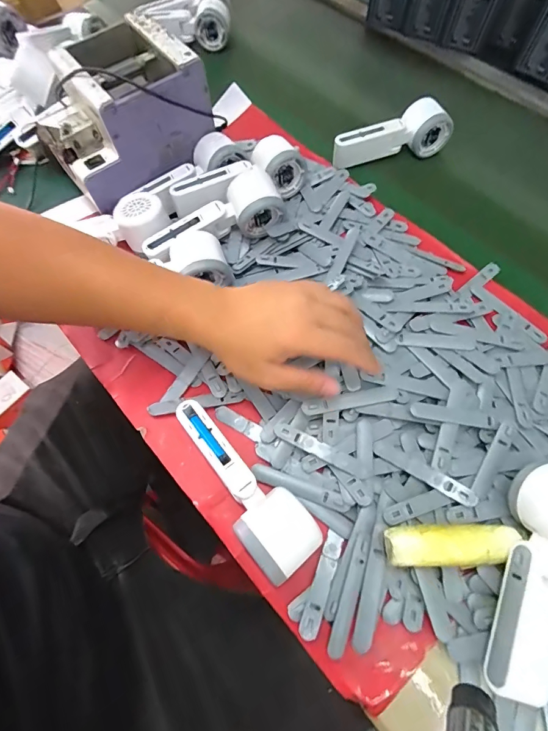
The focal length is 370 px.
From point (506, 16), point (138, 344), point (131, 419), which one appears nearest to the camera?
point (131, 419)

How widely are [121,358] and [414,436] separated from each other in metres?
0.316

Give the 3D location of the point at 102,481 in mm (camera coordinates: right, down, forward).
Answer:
(-243, 165, 524)

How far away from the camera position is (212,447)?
33.0cm

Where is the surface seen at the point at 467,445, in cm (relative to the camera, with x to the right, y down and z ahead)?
(18.2, 7.6, 34.9)

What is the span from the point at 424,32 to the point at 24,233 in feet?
2.514

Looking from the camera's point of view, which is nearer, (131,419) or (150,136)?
(131,419)

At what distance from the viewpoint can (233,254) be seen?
1.481ft

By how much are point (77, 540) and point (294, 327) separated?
0.334 metres

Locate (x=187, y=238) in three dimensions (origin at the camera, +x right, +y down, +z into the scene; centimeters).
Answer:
(-9.7, -14.2, 41.5)

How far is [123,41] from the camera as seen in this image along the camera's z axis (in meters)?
0.433

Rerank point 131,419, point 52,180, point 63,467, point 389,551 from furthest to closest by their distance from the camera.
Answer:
1. point 52,180
2. point 63,467
3. point 131,419
4. point 389,551

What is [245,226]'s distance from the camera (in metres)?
0.432

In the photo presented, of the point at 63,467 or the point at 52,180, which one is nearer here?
the point at 63,467

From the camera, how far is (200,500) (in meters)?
0.345

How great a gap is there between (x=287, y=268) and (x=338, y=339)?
0.159 metres

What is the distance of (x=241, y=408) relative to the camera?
1.254ft

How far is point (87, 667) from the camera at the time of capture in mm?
296

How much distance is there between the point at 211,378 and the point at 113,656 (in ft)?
0.851

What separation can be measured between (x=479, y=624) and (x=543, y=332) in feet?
0.970

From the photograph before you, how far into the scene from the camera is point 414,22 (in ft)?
2.143

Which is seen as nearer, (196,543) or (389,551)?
(389,551)

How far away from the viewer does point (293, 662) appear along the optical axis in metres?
0.413
